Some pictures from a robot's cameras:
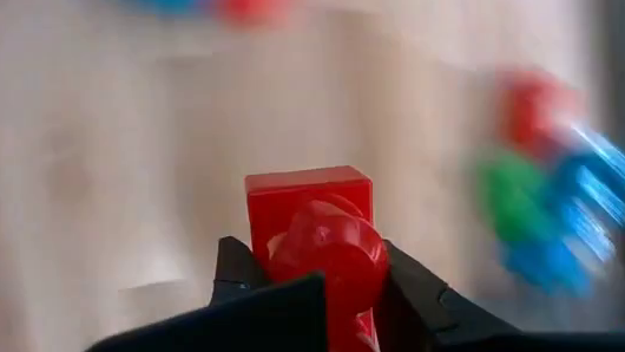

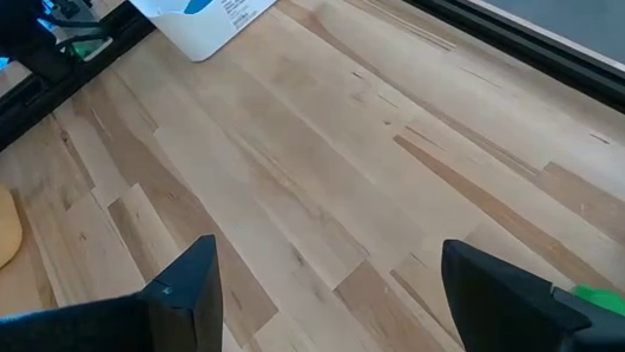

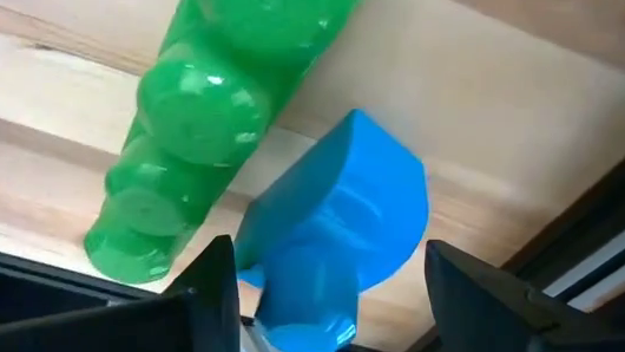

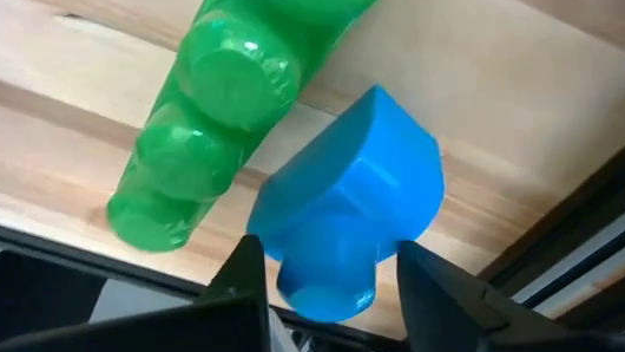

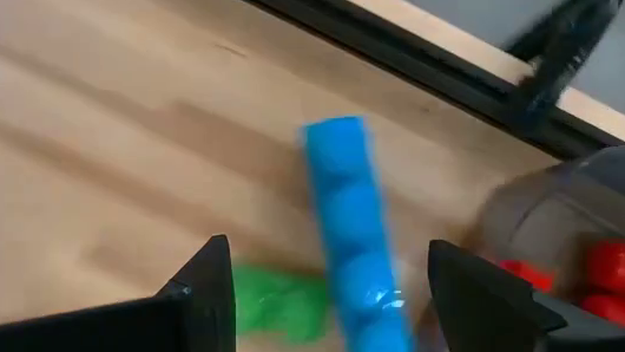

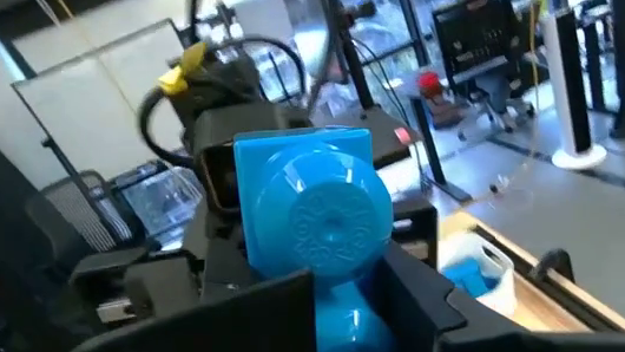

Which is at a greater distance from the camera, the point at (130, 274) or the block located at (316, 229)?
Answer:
point at (130, 274)
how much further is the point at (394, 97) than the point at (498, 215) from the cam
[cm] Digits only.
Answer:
37.3
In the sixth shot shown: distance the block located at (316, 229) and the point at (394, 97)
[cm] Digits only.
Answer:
260.5
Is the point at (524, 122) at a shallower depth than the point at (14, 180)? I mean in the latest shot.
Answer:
No.
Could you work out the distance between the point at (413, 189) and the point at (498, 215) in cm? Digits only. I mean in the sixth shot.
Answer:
74.1
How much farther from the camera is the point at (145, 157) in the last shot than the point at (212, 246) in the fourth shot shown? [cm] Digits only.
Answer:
297.3
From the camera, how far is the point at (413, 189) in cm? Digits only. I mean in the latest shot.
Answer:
284.5
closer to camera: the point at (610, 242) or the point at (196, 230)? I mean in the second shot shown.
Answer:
point at (610, 242)
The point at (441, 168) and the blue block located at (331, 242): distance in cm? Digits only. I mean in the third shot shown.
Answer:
5.1
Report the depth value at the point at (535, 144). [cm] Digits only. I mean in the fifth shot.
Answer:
22.6
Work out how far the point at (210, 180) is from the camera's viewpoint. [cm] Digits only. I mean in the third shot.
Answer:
9.7
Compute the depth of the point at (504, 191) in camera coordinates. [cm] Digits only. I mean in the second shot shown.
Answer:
30.4
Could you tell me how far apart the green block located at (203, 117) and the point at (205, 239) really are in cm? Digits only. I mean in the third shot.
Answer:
10.1
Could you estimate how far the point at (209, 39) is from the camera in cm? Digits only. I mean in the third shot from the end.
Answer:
7.9
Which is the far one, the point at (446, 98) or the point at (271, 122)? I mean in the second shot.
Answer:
point at (271, 122)
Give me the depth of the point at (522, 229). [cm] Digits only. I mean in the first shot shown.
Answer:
29.3
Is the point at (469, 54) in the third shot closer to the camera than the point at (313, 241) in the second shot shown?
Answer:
Yes.
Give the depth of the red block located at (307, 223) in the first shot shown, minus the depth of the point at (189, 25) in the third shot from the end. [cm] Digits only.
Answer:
-3.0
